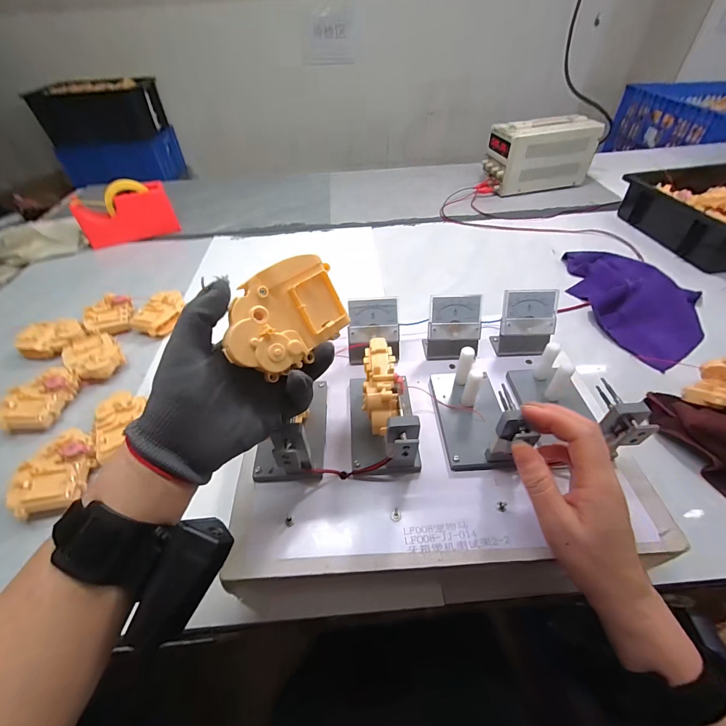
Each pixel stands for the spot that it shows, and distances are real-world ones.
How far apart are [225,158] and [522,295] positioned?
2.455m

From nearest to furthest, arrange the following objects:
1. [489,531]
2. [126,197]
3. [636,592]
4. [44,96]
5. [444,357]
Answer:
1. [636,592]
2. [489,531]
3. [444,357]
4. [126,197]
5. [44,96]

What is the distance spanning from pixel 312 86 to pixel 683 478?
8.154 ft

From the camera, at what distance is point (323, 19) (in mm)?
1806

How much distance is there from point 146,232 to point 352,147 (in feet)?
5.882

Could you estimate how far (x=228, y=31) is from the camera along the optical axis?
1837 millimetres

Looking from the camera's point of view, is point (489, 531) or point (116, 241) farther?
point (116, 241)

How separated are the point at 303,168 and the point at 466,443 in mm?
2459

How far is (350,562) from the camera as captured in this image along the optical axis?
0.290 metres

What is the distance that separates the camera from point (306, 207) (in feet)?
3.131

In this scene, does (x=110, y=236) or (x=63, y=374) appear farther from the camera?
(x=110, y=236)

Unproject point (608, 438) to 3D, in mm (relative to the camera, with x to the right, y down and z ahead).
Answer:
(225, 69, 313)

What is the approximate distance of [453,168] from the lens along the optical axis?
3.451 ft

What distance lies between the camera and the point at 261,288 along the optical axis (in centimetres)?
24.1

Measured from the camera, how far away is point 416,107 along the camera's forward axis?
2.020 metres

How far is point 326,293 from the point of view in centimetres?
26.9

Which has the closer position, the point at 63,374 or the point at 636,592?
the point at 636,592

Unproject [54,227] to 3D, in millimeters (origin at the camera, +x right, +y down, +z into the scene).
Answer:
(-708, -312, 786)

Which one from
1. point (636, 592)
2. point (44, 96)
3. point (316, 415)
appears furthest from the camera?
point (44, 96)

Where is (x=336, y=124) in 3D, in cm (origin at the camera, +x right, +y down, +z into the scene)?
(-16.3, -148.8, 213.7)

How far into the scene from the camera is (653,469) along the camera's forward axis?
1.470 feet

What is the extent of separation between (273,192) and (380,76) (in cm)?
147.5

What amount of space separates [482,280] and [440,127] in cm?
189.9
